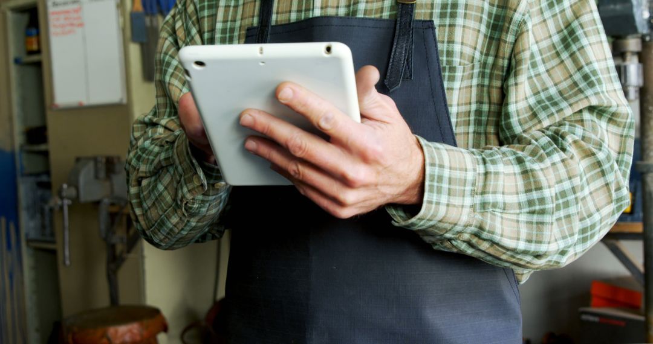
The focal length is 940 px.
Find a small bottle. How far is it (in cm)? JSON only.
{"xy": [32, 34], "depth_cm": 273.8}
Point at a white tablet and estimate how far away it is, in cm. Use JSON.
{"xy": [256, 90], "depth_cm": 75.0}
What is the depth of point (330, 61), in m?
0.71
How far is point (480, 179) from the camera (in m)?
0.84
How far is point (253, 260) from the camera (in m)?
0.96
